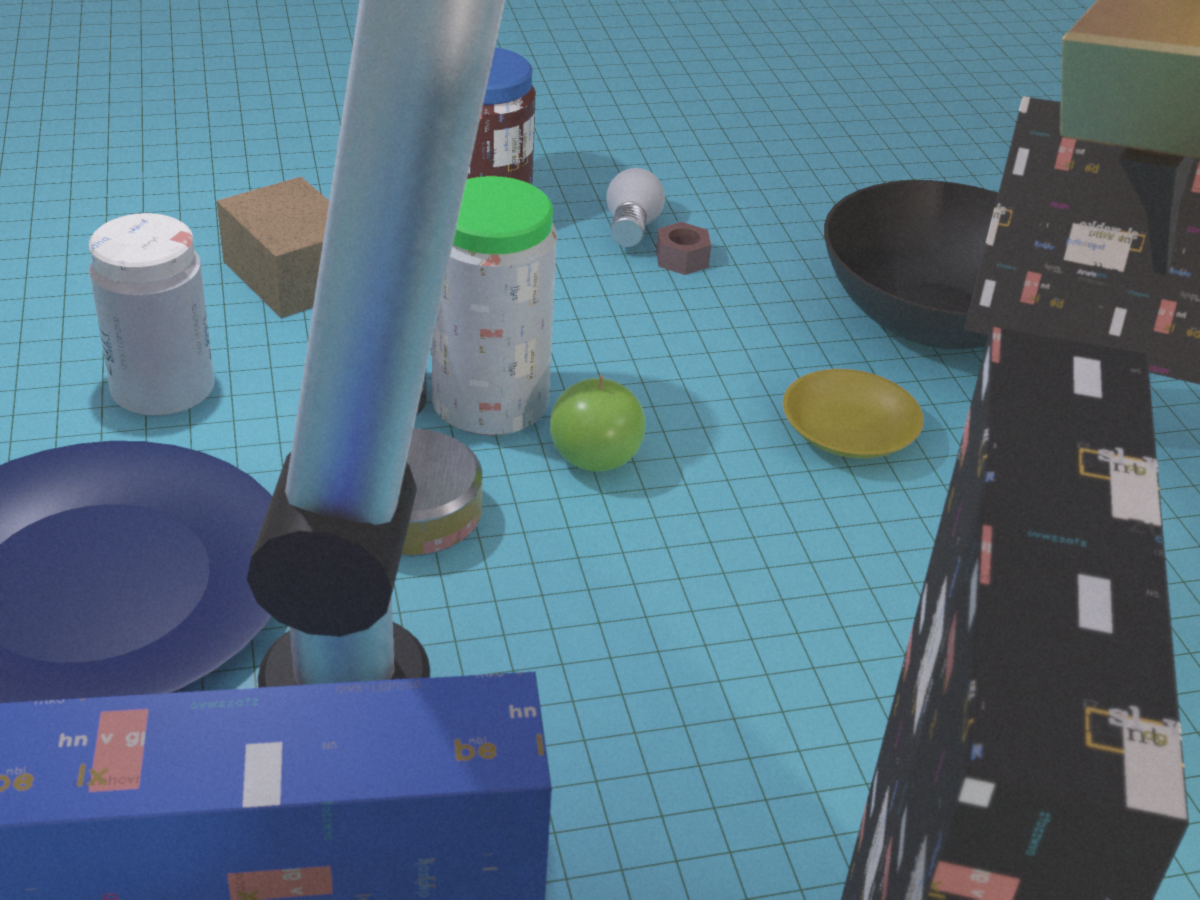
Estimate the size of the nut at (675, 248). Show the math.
Real span ≈ 4.1 cm
Edge pixels: (656, 248), (710, 248)
Span in pixels = 710 − 656 = 54 px
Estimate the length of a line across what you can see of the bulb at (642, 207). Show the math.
Real span ≈ 4.2 cm
Edge pixels: (608, 207), (662, 207)
Span in pixels = 662 − 608 = 54 px
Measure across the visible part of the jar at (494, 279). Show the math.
Real span ≈ 16.3 cm
Edge pixels: (487, 435), (499, 177)
Span in pixels = √((499 − 487)² + (435 − 177)²) = 258 px
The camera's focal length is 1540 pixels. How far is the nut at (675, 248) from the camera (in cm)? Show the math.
Distance = focal length × real span / span in pixels = 1540 × 4.1 / 54 = 116.9 cm
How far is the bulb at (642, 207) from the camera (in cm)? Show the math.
Distance = focal length × real span / span in pixels = 1540 × 4.2 / 54 = 119.8 cm
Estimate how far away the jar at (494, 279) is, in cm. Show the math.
Distance = focal length × real span / span in pixels = 1540 × 16.3 / 258 = 97.3 cm
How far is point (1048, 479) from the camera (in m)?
0.456
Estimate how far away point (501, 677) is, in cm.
61.6
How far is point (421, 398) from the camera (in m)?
1.006
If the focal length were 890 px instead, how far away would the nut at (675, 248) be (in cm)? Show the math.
Distance = focal length × real span / span in pixels = 890 × 4.1 / 54 = 67.6 cm
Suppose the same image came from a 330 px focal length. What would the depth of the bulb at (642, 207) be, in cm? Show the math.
Distance = focal length × real span / span in pixels = 330 × 4.2 / 54 = 25.7 cm
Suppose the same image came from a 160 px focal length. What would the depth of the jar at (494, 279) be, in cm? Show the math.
Distance = focal length × real span / span in pixels = 160 × 16.3 / 258 = 10.1 cm
